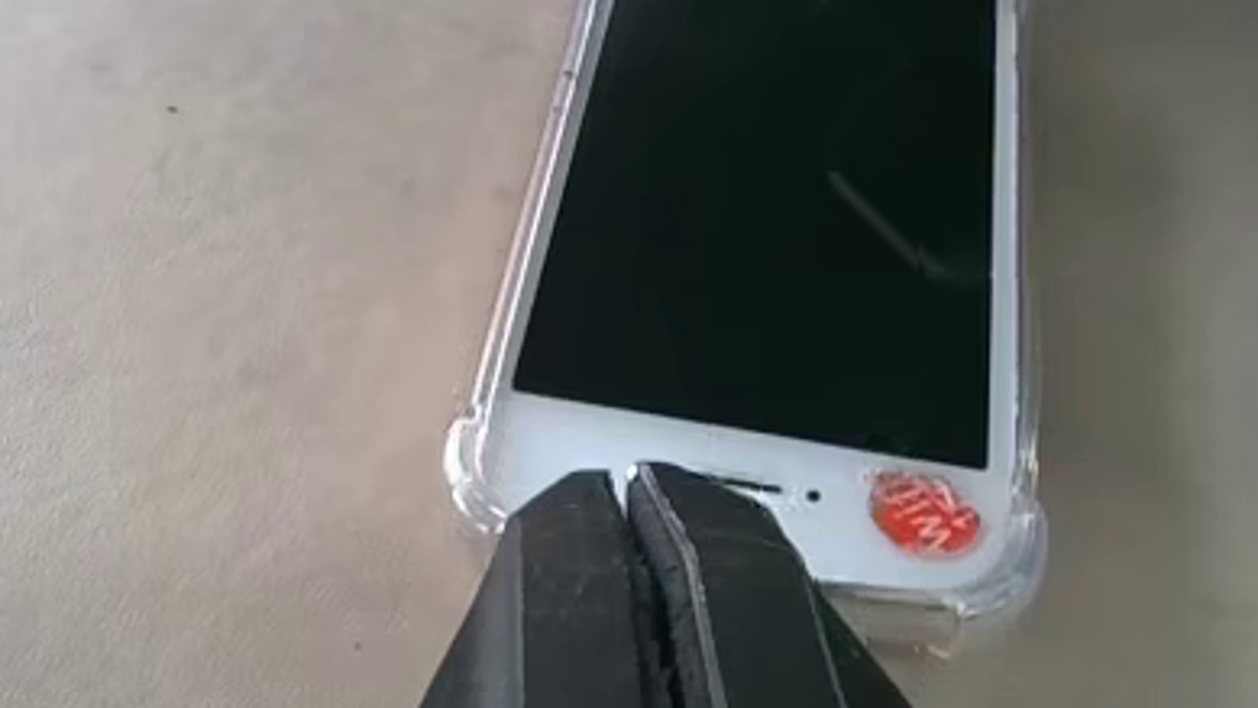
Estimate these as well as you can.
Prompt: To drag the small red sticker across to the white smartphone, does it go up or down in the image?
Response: Up.

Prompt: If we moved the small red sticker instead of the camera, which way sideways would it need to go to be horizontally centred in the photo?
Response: Left.

